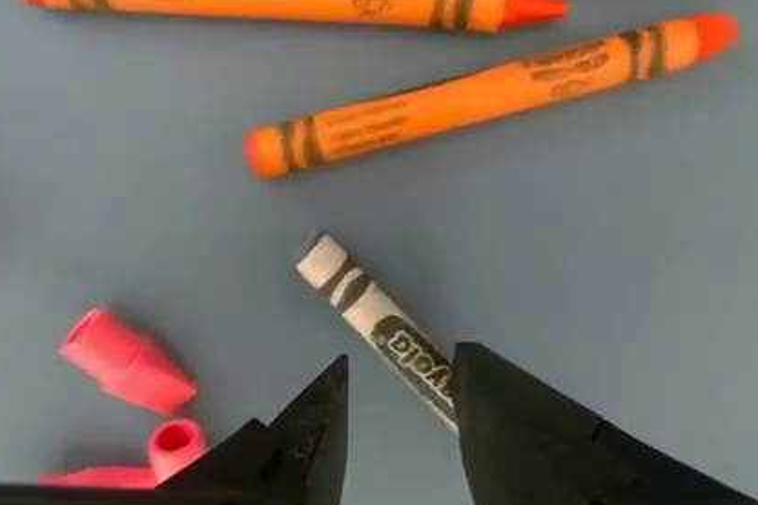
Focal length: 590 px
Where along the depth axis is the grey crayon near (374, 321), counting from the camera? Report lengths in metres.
around 0.112 m
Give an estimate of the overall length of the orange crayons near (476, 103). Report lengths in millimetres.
around 92 mm
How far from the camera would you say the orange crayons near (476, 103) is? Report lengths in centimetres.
around 10.5 cm
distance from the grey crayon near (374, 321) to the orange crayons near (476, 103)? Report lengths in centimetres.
around 4.4 cm
